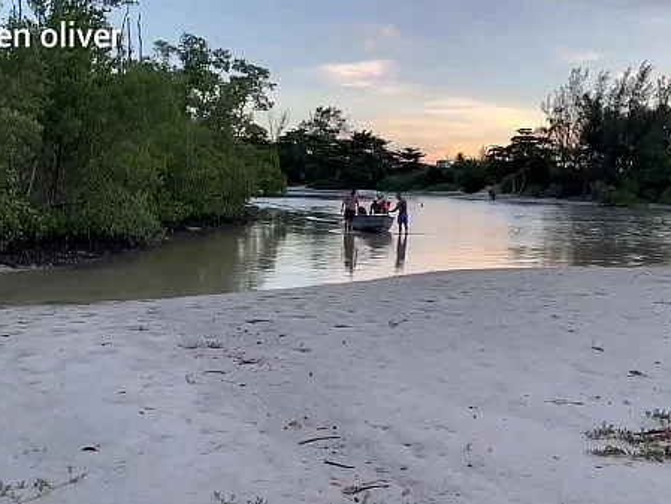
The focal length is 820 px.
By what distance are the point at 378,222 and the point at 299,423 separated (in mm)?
21976

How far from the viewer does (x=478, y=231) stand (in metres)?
30.6

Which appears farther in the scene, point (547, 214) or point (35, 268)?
point (547, 214)

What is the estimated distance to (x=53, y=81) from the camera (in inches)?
752

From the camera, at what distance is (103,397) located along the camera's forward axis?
18.3 feet

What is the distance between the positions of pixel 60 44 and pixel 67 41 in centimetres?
27

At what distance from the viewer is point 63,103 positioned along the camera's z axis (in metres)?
19.8

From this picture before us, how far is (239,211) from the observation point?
114 ft

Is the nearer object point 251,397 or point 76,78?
point 251,397

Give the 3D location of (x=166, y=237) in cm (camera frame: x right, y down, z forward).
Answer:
(-527, -47, 2592)

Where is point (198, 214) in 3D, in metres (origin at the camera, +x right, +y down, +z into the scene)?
(-5.24, -1.43, 31.66)

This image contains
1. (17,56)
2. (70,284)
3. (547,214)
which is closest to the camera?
(70,284)

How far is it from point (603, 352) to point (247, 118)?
30553 mm

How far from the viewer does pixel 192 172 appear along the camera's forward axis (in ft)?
95.9

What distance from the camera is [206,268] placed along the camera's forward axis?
17.6m

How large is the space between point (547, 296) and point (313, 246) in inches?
476

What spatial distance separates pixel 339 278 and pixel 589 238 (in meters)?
16.0

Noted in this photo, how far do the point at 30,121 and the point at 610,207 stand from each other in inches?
2009

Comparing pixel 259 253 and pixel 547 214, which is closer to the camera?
pixel 259 253

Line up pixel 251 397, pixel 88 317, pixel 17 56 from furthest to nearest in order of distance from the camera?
pixel 17 56
pixel 88 317
pixel 251 397

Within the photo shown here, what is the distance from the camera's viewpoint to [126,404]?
541cm

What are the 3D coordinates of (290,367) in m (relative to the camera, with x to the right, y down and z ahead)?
(-0.36, 0.93, 6.64)

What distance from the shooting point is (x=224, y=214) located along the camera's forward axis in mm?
33598
